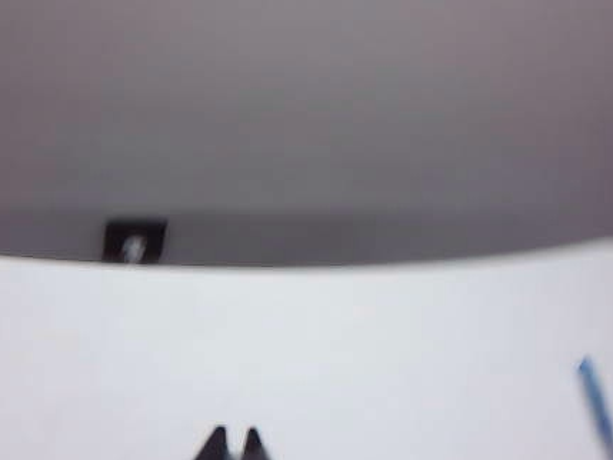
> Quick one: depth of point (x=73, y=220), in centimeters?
Looks like 93 centimeters.
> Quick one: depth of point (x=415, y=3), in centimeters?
Looks like 79 centimeters.
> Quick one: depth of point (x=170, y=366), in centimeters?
Looks like 47 centimeters.
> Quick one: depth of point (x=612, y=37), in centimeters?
Looks like 91 centimeters.
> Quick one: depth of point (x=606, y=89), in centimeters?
Looks like 98 centimeters.
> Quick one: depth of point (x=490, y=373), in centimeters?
Looks like 54 centimeters.
